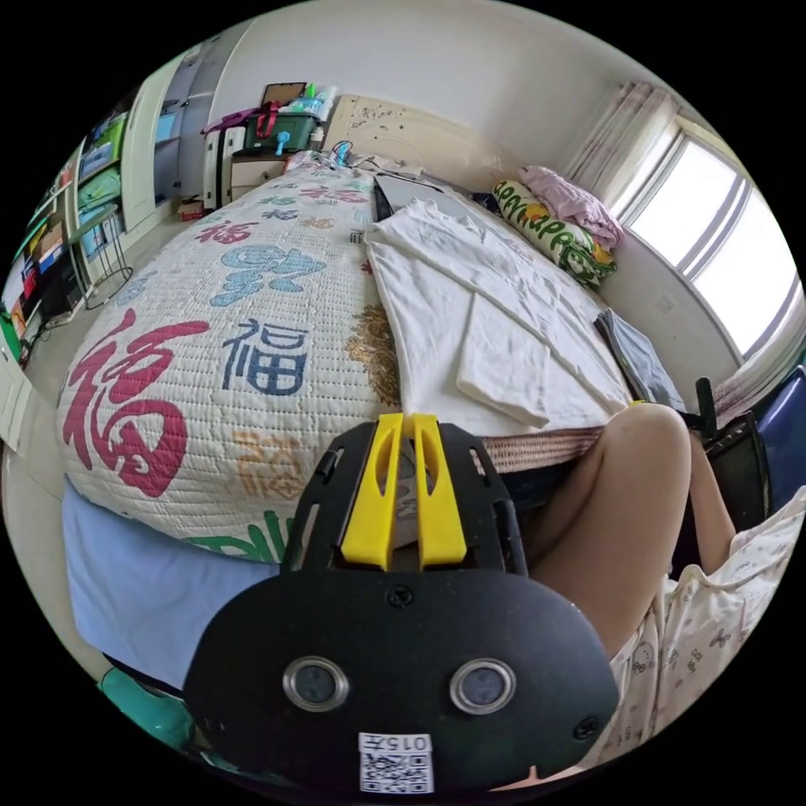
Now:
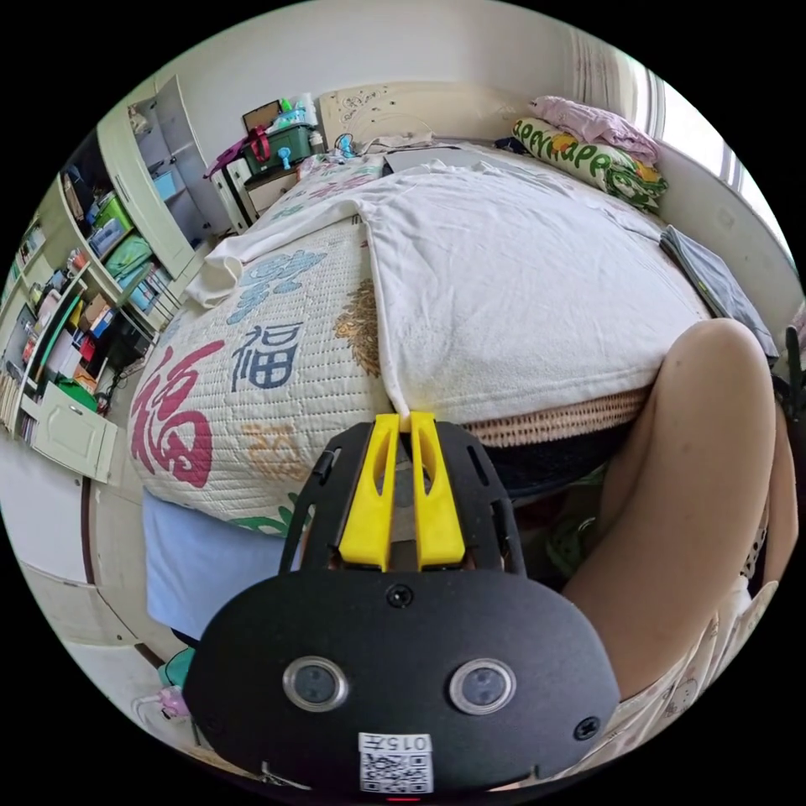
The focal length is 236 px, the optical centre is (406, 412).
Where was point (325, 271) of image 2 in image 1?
[327, 283]
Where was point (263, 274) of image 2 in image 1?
[253, 261]
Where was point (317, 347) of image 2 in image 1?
[331, 363]
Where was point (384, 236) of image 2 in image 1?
[388, 264]
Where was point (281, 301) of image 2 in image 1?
[280, 300]
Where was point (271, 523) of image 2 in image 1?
[237, 543]
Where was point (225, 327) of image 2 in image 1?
[208, 308]
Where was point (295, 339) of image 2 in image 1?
[302, 348]
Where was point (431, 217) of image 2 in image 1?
[429, 263]
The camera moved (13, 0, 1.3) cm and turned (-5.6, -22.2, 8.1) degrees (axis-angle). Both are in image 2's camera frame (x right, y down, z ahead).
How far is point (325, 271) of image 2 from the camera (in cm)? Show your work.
Match in image 1: (327, 283)
Lens distortion: too large to triangulate
Estimated depth: about 40.3 cm
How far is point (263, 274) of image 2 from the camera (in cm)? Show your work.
Match in image 1: (253, 261)
Lens distortion: too large to triangulate
Estimated depth: about 44.1 cm
